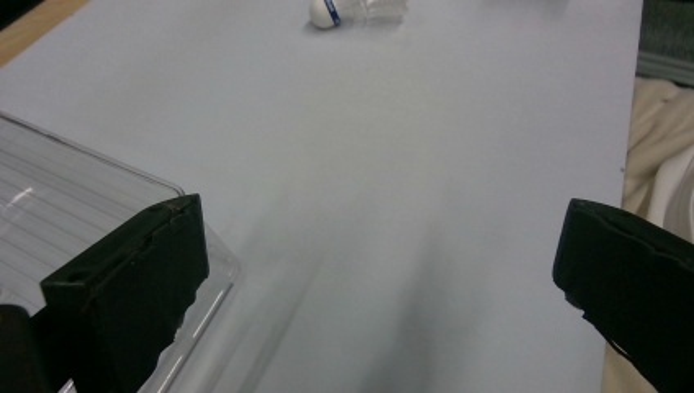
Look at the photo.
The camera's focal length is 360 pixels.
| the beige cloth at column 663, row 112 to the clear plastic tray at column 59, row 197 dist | 480 millimetres |
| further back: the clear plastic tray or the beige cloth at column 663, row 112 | The beige cloth |
